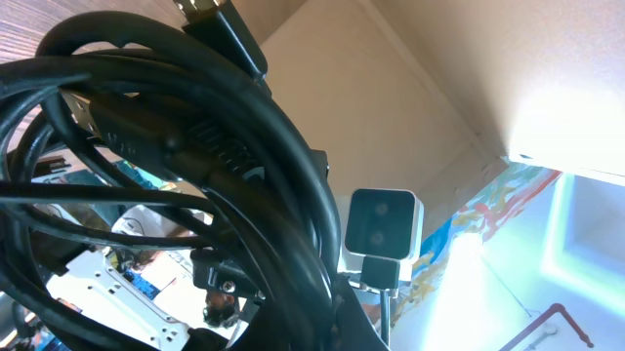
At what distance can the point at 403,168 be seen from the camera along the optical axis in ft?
3.203

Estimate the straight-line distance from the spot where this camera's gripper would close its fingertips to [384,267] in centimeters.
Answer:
10.8

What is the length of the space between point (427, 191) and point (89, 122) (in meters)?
1.009

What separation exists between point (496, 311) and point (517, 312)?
0.163 meters

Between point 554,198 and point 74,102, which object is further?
point 554,198

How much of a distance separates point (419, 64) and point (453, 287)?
2.430 metres

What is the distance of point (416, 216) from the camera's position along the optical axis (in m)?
0.188

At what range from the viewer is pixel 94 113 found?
0.266ft

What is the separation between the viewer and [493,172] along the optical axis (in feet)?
3.265

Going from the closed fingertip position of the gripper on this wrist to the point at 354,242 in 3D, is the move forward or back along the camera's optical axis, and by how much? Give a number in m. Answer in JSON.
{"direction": "forward", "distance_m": 0.104}

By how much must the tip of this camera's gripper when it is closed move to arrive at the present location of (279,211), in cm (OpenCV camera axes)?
(-0.7, -2.5, -1.7)

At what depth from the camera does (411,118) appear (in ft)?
3.089

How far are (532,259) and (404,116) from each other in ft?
8.802

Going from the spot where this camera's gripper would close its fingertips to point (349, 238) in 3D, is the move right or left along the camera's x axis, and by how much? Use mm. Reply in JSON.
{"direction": "right", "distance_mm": 24}

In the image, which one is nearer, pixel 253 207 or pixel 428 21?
pixel 253 207

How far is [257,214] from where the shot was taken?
76 millimetres

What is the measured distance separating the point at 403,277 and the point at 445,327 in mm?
3085

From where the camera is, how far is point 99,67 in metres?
0.078

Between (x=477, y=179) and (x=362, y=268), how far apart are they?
0.941 metres

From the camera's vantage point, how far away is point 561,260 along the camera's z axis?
2.799m

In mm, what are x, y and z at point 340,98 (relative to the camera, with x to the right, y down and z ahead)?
(79, -225, 920)

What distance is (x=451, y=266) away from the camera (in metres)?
2.731

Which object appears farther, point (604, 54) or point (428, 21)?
point (428, 21)

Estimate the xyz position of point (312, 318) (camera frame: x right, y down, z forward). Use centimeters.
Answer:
(0.0, 3.2, 7.2)

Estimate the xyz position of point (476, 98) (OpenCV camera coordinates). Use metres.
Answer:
(0.423, -0.201, 0.817)

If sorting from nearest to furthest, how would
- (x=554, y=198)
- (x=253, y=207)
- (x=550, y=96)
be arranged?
(x=253, y=207), (x=550, y=96), (x=554, y=198)

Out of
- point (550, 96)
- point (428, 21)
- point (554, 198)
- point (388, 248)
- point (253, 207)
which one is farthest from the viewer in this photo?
point (554, 198)
